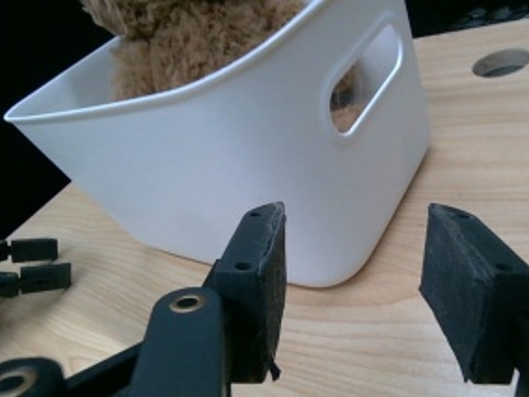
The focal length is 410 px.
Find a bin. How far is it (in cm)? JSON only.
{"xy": [209, 176], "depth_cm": 19.6}
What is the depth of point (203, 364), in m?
0.057
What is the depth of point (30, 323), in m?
0.372
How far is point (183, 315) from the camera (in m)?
0.067
